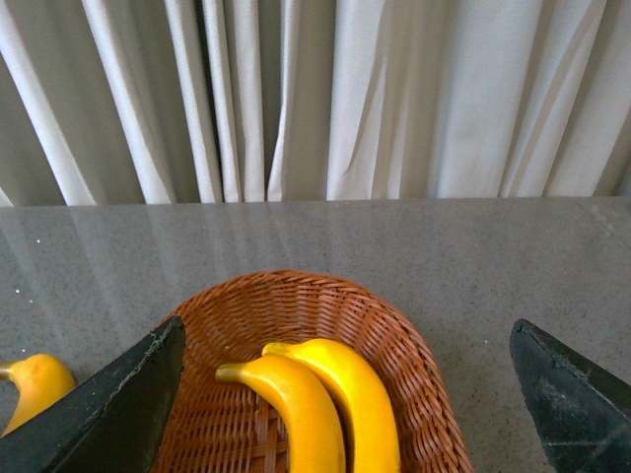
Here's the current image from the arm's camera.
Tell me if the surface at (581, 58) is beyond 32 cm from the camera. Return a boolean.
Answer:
true
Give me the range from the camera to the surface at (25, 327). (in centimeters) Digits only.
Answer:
42.8
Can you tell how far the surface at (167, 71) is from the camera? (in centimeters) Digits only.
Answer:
57.7
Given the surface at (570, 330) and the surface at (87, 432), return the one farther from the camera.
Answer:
surface at (570, 330)
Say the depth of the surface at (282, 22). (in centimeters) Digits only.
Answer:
50.5
